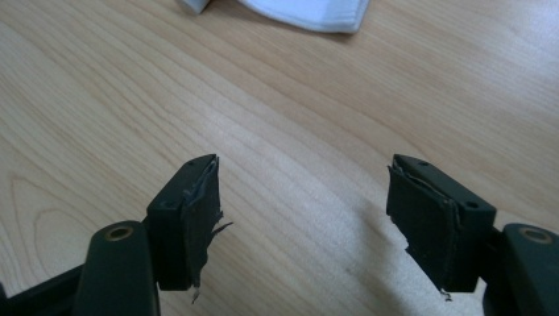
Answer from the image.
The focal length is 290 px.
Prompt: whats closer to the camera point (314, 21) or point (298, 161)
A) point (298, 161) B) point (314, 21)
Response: A)

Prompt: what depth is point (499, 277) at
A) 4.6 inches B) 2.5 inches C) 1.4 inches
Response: B)

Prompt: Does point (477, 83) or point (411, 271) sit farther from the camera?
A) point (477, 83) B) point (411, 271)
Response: A)

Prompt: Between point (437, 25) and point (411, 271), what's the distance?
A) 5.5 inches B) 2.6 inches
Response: A)

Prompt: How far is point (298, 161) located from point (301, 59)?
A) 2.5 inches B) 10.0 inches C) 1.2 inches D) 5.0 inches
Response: A)

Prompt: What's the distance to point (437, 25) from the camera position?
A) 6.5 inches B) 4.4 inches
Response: A)

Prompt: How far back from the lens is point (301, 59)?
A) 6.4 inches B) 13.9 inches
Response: A)

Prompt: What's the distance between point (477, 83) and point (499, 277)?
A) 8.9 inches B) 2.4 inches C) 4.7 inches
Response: C)

